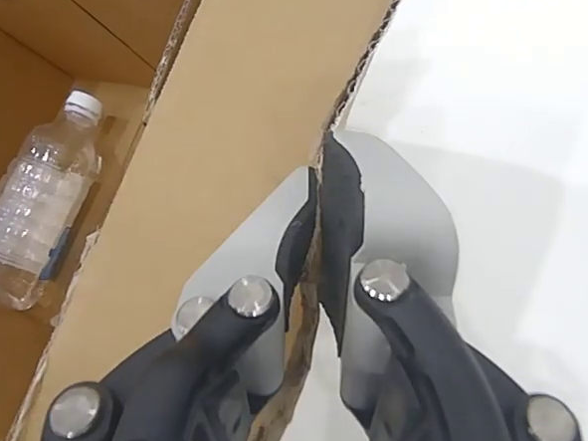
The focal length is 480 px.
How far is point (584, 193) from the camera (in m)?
0.271
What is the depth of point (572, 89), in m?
0.293
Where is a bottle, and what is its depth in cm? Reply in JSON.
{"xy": [11, 256], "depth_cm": 37.7}
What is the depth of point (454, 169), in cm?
30.6
